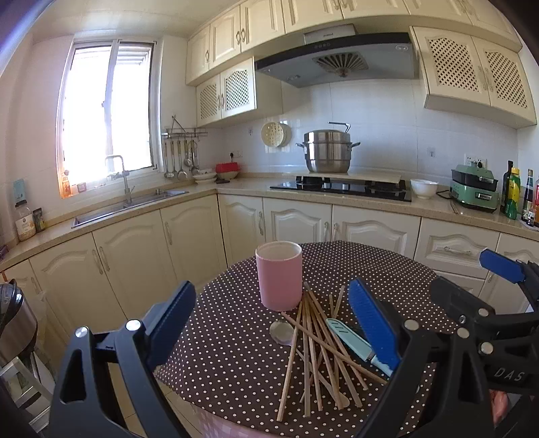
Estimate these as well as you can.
distance from the pink cup located at (278,274) to the metal spoon located at (281,332)	98 mm.
the pink cup measured length	136 mm.
the teal-handled knife compared to the steel pot, nearer	The teal-handled knife.
